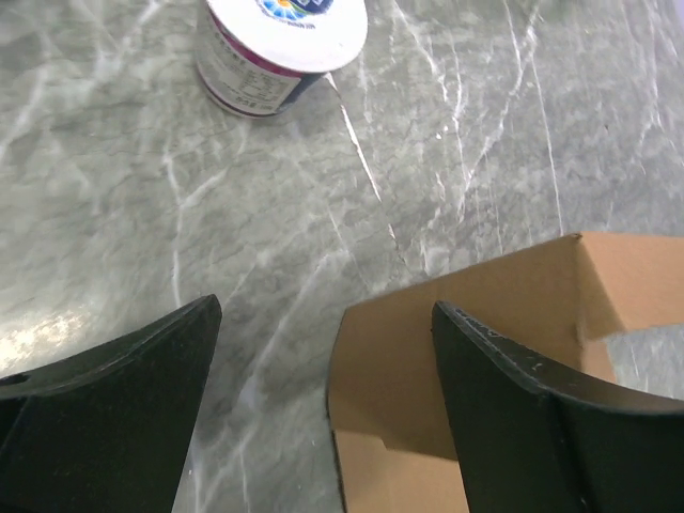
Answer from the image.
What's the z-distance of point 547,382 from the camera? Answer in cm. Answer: 7.9cm
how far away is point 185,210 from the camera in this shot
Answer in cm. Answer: 19.5cm
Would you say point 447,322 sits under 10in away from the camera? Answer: Yes
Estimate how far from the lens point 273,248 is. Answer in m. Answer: 0.212m
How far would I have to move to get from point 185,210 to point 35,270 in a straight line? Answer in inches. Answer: 2.5in
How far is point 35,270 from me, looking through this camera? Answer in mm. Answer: 162mm
